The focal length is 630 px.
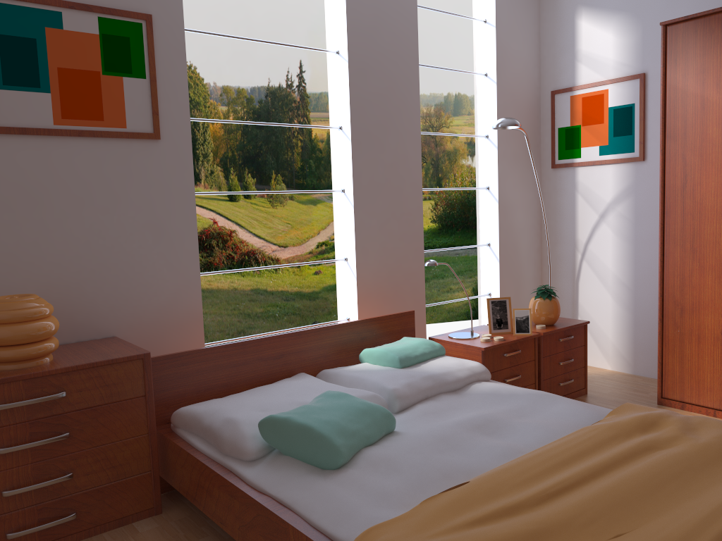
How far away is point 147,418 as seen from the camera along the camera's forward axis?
2303 mm

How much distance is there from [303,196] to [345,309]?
2.20 metres

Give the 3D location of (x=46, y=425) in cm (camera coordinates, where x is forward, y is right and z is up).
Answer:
(209, -105, -52)

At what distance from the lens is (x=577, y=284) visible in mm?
4208

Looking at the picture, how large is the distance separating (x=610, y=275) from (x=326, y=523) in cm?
298

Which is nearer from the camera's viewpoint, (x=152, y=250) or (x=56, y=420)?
(x=56, y=420)

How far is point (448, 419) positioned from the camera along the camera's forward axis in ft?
7.78

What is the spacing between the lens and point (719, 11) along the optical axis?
2958mm

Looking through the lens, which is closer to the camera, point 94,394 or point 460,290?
point 94,394

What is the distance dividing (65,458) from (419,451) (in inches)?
47.3

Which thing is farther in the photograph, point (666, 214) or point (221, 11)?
point (221, 11)

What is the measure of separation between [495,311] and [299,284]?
2.56 metres

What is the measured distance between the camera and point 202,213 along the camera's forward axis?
503 cm

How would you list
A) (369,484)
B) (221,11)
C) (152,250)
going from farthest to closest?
1. (221,11)
2. (152,250)
3. (369,484)

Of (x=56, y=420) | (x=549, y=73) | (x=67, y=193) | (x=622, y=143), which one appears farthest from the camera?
(x=549, y=73)

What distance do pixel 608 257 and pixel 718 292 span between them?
3.19ft

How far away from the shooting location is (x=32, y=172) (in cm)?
239

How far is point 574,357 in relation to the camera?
3.50m

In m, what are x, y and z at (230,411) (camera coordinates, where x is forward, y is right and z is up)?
(2.28, -0.48, -0.51)

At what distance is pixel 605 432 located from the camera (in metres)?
2.07

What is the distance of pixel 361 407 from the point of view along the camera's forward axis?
2204 millimetres

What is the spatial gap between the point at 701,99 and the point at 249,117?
339 centimetres

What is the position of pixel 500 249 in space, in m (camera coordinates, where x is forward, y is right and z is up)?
(4.13, 0.92, 0.14)
